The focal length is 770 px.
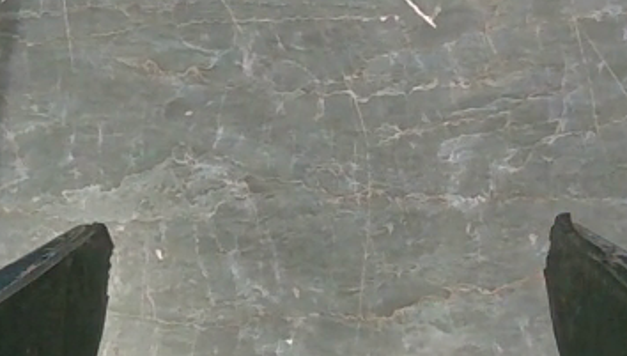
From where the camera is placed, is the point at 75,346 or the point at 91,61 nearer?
the point at 75,346

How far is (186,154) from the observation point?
0.401 meters

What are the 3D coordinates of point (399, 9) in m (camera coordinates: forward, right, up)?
(0.407, 0.046, 0.090)

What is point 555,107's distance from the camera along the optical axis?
0.396 meters

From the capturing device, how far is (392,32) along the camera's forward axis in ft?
1.330

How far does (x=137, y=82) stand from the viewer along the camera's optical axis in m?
0.407

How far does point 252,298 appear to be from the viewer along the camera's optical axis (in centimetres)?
39.0

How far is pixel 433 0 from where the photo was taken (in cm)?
40.7

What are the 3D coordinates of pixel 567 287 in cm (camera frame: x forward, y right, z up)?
(13.5, 4.5, -1.9)

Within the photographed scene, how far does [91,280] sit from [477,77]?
29.9 centimetres

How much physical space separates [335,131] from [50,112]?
151mm

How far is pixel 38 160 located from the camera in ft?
1.325

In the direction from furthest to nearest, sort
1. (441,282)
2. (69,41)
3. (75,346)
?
(69,41) > (441,282) > (75,346)

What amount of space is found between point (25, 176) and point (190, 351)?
0.412 ft

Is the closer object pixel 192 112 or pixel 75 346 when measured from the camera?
pixel 75 346

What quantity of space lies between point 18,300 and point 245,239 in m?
0.287

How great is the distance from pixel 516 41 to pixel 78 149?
0.237 meters

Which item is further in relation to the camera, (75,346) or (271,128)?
(271,128)

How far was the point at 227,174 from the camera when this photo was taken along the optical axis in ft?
1.308

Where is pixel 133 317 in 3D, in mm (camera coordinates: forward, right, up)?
(391, -90, -70)

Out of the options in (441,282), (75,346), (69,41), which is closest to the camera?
(75,346)

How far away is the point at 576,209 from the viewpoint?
0.389m

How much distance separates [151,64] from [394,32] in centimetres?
13.0
